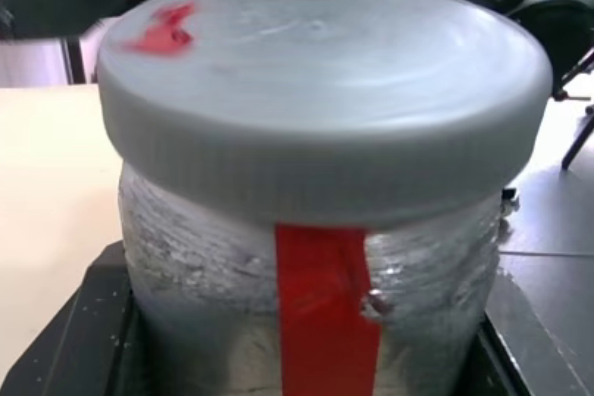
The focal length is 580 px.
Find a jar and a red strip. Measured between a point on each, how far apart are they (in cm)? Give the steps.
Jar: pixel (256, 233), depth ≈ 5.6 cm
Red strip: pixel (327, 339), depth ≈ 5.9 cm
Difference across the image ≈ 1.3 cm
Depth difference = 5.9 - 5.6 = 0.3 cm
Straight-line distance = √(difference across the image² + depth difference²) = √(1.3² + 0.3²) = 1.3 cm
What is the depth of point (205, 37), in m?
0.067
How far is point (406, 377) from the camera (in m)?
0.063
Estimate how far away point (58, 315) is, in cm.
7.1
